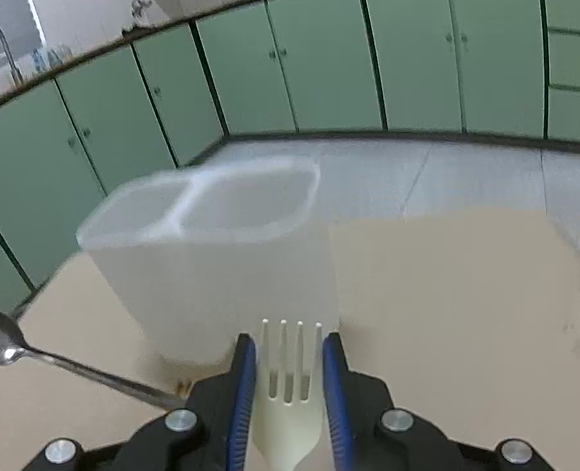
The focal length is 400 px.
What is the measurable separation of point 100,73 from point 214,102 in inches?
29.74

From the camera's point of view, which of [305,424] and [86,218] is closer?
[305,424]

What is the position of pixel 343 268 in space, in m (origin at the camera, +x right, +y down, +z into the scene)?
(0.046, 0.028, 0.332)

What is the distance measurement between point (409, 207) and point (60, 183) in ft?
4.240

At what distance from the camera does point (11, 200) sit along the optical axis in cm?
118.5

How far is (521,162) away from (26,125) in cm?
188.1

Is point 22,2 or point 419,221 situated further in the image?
point 22,2

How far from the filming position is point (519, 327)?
235 mm

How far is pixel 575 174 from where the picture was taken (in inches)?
47.37

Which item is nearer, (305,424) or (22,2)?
(305,424)

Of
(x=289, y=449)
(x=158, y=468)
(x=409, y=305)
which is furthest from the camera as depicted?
(x=409, y=305)

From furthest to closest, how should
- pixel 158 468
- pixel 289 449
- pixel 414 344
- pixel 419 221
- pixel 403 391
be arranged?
pixel 419 221, pixel 414 344, pixel 403 391, pixel 289 449, pixel 158 468

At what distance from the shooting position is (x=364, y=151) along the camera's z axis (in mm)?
1718

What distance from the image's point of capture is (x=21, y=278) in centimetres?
125.1

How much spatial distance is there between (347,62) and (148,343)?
160.0cm

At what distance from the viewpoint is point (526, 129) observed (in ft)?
4.525

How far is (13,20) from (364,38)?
173.4 centimetres

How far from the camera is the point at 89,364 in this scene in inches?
11.91

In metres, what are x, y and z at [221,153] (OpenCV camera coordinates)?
(-0.372, -0.447, 2.104)

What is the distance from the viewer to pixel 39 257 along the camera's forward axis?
4.301ft

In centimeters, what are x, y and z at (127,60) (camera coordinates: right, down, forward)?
(-72.2, -78.5, 153.7)

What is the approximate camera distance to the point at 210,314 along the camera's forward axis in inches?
9.71

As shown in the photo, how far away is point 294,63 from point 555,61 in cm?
116.0
